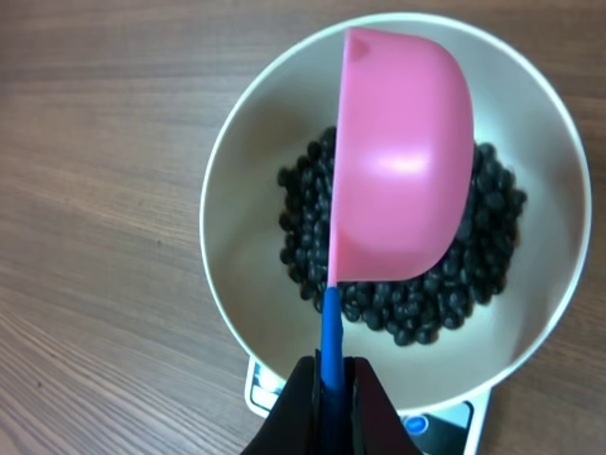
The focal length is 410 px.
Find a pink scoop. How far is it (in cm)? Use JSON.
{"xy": [405, 124], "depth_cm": 9.5}
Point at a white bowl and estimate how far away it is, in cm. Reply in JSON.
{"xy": [438, 373], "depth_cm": 17.6}
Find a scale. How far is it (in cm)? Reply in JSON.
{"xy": [445, 431], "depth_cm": 22.9}
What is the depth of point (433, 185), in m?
0.097
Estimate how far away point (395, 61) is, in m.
0.098
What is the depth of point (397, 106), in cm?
9.5
